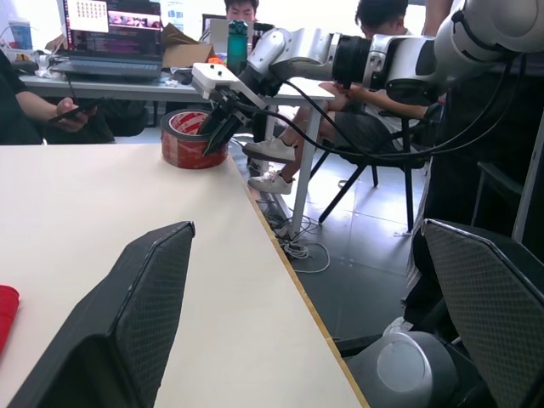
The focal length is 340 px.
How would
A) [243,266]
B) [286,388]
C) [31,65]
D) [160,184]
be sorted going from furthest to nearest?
[31,65]
[160,184]
[243,266]
[286,388]

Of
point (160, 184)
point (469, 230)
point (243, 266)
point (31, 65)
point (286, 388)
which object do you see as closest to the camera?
point (469, 230)

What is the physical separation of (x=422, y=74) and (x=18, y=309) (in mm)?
439

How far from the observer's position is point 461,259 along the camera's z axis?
0.266 ft

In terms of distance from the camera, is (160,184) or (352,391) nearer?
(352,391)

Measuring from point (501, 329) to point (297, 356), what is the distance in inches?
7.86

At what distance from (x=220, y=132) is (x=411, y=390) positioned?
15.57 inches

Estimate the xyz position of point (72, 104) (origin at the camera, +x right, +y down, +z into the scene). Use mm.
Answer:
(-542, -267, 898)

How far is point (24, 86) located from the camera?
2.898ft

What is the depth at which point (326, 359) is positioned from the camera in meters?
0.246

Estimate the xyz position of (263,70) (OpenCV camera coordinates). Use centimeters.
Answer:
(-1.3, -18.1, 45.4)

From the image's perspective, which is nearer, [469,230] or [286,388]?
[469,230]

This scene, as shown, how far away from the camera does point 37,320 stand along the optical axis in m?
0.249

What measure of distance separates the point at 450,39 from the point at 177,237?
1.152 ft

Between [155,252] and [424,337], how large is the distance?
1.335 ft

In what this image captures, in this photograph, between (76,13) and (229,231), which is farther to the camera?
(76,13)

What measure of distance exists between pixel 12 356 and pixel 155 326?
231 millimetres

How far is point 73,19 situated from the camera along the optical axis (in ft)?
3.066

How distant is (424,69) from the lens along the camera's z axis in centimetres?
36.2

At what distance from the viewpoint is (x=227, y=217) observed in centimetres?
40.6

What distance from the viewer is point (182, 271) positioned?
87 mm

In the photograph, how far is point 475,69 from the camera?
331mm

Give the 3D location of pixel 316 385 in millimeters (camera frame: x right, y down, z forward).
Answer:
(30, 125, 227)
